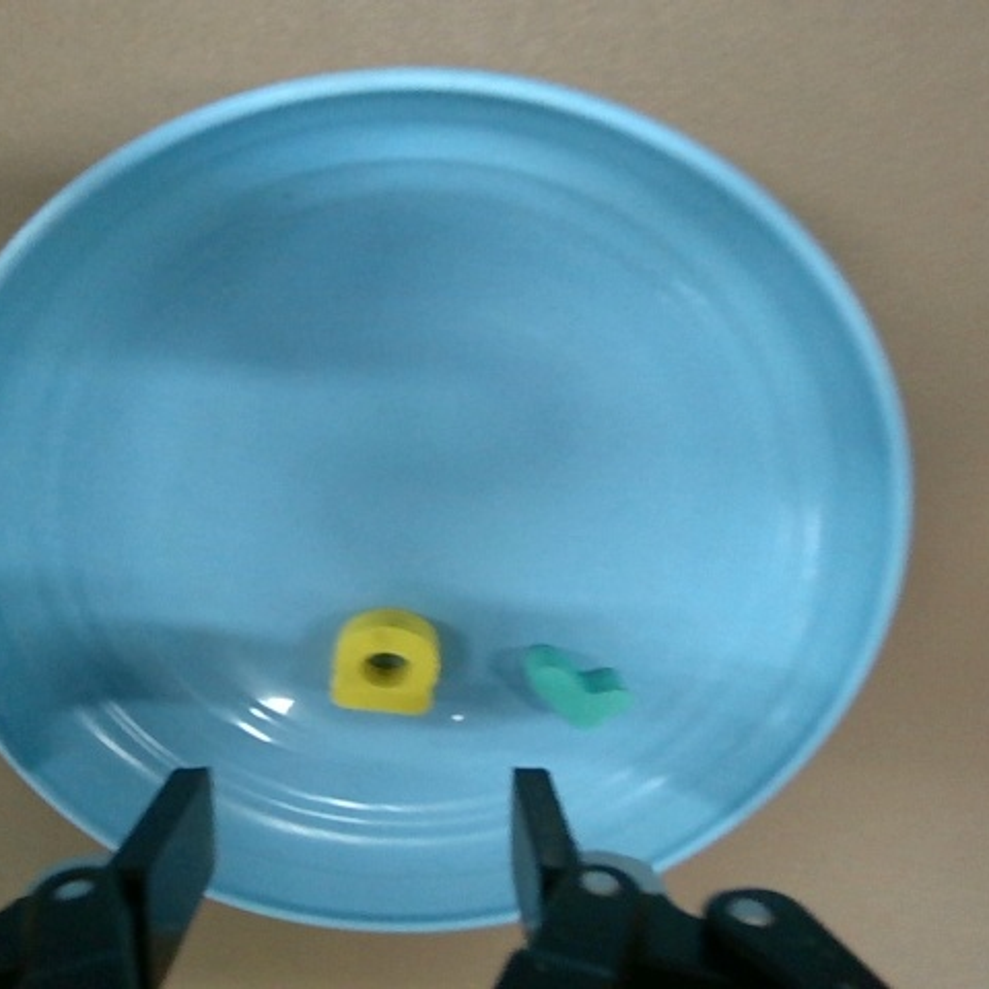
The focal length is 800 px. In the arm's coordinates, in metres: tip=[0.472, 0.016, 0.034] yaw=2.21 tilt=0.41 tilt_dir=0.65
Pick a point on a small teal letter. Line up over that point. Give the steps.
Small teal letter: at (575, 685)
Spot straight below the gripper: (365, 705)
Error right in the image ≈ 0.051 m
Error up in the image ≈ 0.000 m
Image right, in the arm's axes = (cos(yaw), sin(yaw)) = (cos(2.21), sin(2.21)) = (-0.597, 0.803)
Image up, in the arm's axes = (-sin(yaw), cos(yaw)) = (-0.803, -0.597)
Move = error right × image right + error up × image up = 0.051 × (-0.597, 0.803) + 0.000 × (-0.803, -0.597) = (-0.030, 0.041) m
Target = tip + move = (0.472, 0.016) + (-0.030, 0.041) = (0.442, 0.057) m
Length of the move = √((-0.030)² + 0.041²) = 0.051 m
Lined up before moving (within 0.02 m)? 0.051 ≥ 0.02, so no
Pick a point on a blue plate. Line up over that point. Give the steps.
Blue plate: at (406, 248)
Spot straight below the gripper: (365, 705)
Error right in the image ≈ 0.013 m
Error up in the image ≈ 0.103 m
Image right, in the arm's axes = (cos(yaw), sin(yaw)) = (cos(2.21), sin(2.21)) = (-0.597, 0.803)
Image up, in the arm's axes = (-sin(yaw), cos(yaw)) = (-0.803, -0.597)
Move = error right × image right + error up × image up = 0.013 × (-0.597, 0.803) + 0.103 × (-0.803, -0.597) = (-0.090, -0.051) m
Target = tip + move = (0.472, 0.016) + (-0.090, -0.051) = (0.382, -0.035) m
Length of the move = √((-0.090)² + (-0.051)²) = 0.103 m
Lined up before moving (within 0.02 m)? 0.103 ≥ 0.02, so no
